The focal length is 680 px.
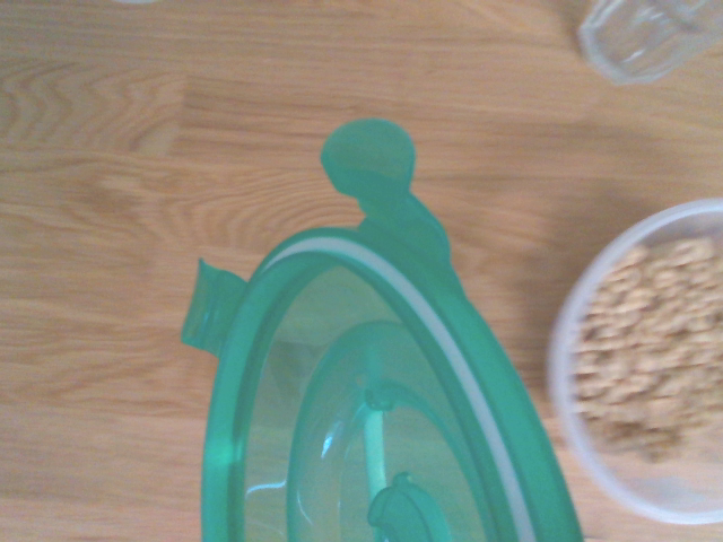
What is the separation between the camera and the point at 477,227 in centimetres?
40.7

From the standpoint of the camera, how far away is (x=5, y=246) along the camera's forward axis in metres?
0.390

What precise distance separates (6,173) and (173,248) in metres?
0.102

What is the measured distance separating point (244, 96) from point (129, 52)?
71mm

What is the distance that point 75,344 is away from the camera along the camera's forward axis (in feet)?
1.279

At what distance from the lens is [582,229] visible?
0.411m

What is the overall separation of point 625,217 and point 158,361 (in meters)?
0.287

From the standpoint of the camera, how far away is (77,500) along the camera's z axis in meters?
0.386

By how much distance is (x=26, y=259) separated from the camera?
1.281 feet

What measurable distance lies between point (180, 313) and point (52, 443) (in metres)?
0.099

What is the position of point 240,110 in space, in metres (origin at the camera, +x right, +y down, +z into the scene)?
(-0.073, -0.092, 0.410)

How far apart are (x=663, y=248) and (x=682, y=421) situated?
0.101 m

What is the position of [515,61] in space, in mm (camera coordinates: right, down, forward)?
(95, -126, 427)

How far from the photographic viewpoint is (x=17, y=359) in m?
0.386

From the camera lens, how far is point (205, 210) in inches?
15.87

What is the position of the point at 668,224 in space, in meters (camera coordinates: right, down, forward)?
(0.168, -0.022, 0.380)

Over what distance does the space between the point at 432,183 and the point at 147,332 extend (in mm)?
187

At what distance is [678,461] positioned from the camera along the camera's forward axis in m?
0.403
